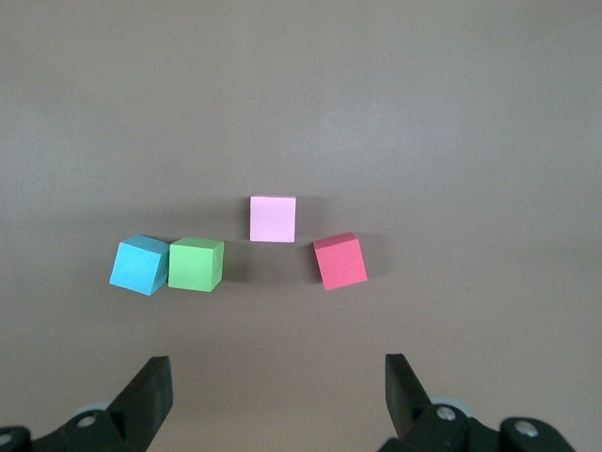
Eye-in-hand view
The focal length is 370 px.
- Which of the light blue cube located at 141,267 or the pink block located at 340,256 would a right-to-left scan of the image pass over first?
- the pink block
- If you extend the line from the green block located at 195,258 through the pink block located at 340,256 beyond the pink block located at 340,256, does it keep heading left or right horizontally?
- right
